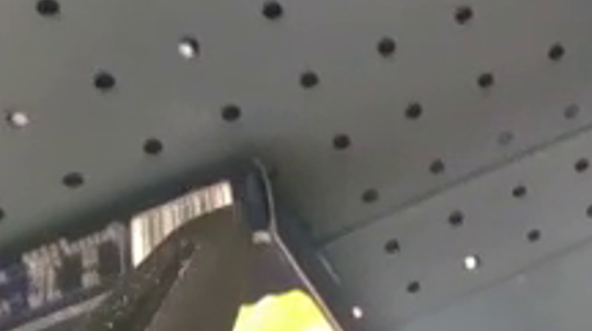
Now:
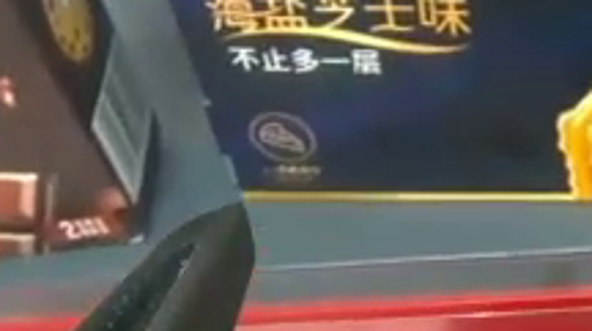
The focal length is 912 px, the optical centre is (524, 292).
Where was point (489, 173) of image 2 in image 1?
out of view
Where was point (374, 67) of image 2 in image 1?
out of view
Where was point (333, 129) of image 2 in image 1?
out of view
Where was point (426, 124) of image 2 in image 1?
out of view
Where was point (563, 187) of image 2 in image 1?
out of view
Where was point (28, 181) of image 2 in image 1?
out of view
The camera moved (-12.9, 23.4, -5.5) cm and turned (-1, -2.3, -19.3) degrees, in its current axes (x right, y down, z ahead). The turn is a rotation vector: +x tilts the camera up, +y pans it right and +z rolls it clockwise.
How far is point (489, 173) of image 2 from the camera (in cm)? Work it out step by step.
Same point in image 1: out of view, so can't triangulate
Estimated depth: about 24.2 cm
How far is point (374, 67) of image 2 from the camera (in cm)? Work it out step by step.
Same point in image 1: out of view, so can't triangulate
Estimated depth: about 21.5 cm
